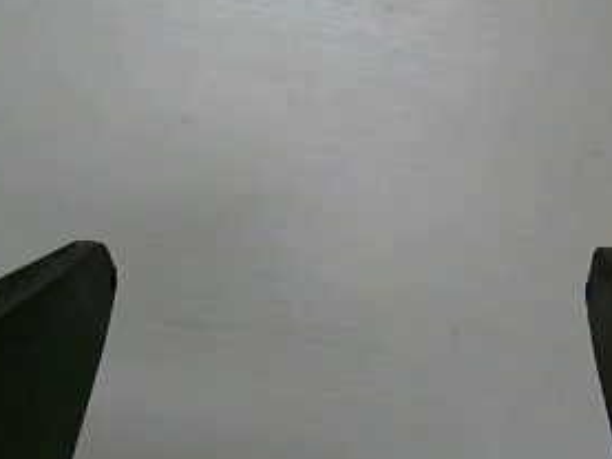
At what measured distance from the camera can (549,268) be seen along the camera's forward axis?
44.2 centimetres

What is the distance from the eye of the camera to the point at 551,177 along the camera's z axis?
1.440 feet

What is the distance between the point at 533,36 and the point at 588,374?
0.178 meters

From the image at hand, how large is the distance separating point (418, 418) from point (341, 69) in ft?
0.585

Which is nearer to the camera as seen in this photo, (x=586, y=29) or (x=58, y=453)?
(x=58, y=453)

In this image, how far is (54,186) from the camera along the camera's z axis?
412 millimetres

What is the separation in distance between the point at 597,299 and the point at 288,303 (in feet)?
0.952

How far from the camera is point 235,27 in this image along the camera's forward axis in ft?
1.367

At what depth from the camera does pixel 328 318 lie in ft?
1.413

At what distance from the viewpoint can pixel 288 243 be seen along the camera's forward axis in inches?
16.78

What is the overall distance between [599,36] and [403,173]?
0.420 feet

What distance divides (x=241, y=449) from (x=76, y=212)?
0.138m

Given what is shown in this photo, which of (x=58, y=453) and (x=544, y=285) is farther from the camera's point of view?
(x=544, y=285)

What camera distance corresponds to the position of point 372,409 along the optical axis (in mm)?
436

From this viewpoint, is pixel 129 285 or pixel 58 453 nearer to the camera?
pixel 58 453

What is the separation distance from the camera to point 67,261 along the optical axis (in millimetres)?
138

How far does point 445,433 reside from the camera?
441 millimetres

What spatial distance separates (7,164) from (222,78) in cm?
10.6

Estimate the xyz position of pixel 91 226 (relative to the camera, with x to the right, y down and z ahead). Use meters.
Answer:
(-0.099, -0.002, 0.415)

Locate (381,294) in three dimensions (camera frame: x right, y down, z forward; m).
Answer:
(0.038, 0.032, 0.433)

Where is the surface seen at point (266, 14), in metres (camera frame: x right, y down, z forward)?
(-0.019, -0.105, 0.418)
